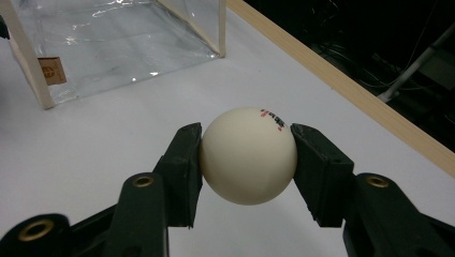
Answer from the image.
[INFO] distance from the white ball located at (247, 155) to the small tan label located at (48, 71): 245 millimetres
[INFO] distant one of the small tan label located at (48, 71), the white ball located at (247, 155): The small tan label
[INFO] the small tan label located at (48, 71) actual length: 28 millimetres
